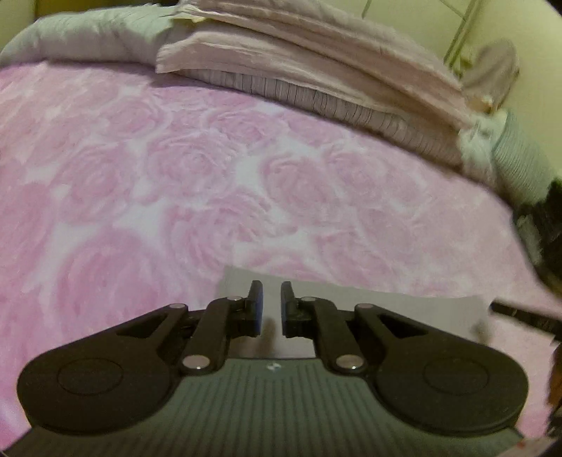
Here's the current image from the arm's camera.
Q1. Check if the spot at pixel [337, 192] is closer to camera than the spot at pixel [144, 39].
A1. Yes

Q2. the camera and the spot at pixel [393, 67] more than 95 cm apart?
A2. No

Q3. Can you tell me whether the spot at pixel [281, 140] or the spot at pixel [396, 25] is closer to the camera?
A3. The spot at pixel [281, 140]

Q4. Does the spot at pixel [138, 240] appear deeper in the image than the spot at pixel [225, 142]?
A4. No

